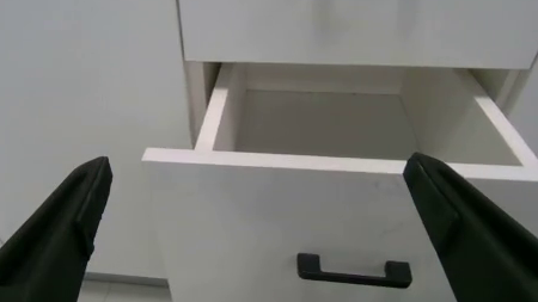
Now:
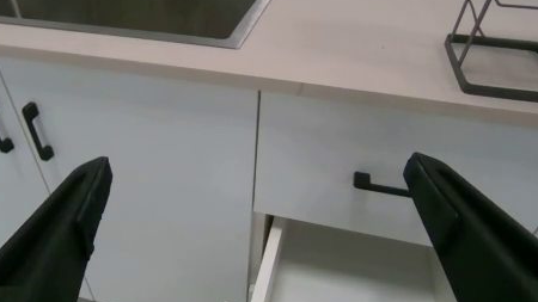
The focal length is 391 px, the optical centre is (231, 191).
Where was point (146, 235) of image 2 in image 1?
[54, 137]
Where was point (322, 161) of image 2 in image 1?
out of view
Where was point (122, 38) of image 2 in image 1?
out of view
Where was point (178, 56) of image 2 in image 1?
out of view
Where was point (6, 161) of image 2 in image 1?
out of view
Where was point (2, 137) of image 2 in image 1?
out of view
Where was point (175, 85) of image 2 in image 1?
out of view
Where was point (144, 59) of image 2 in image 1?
out of view
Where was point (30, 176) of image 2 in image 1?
out of view
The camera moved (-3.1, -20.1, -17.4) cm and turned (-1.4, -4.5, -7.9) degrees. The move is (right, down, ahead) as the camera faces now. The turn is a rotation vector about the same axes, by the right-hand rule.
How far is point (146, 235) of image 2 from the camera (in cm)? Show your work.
In image 1: (54, 137)
Lens distortion: small
With the camera's turn undone = (54, 137) rotated by (1.4, 4.5, 7.9) degrees = (98, 108)
Disparity in y = 108 - 235 = -127 px
Pixels from centre = 108 - 191 = -83 px
Depth = (focal length * move down - pixels from centre * move ahead) / disparity = (391 * (-20.1) - (-83) * (-17.4)) / (-127) = (-7859.1 - 1444.2) / (-127) = -9303.3 / (-127) = 73.3 cm
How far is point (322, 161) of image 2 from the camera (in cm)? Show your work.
In image 1: out of view, so can't triangulate
Depth ~ 52.8 cm
